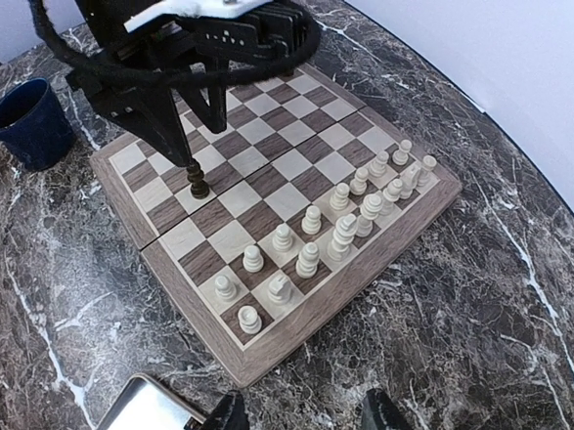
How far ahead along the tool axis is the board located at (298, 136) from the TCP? Around 28.3 cm forward.
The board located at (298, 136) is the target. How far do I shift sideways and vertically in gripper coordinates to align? You'd move 0.7 cm left and 3.5 cm up.
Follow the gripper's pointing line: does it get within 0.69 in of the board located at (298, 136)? No.
